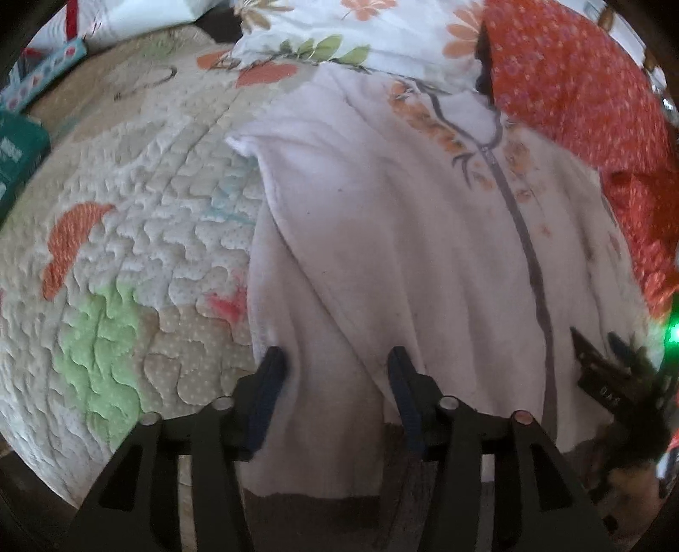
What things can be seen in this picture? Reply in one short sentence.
There is a pale garment, a patterned quilt, a floral pillow, red fabric, a dark green item and black gripper parts.
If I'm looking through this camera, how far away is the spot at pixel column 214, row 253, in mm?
152 mm.
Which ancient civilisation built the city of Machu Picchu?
The Inca
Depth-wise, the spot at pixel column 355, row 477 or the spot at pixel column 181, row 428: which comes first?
The spot at pixel column 181, row 428.
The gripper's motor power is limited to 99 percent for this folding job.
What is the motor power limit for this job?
99 percent
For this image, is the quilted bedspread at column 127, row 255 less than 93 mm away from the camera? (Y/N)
N.
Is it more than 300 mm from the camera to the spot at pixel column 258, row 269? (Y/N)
N.
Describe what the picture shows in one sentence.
A light-coloured garment with a dark front strip and orange floral decoration lies partly folded on a quilted bed cover, with black gripper parts in the foreground.
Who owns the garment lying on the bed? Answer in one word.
Unknown
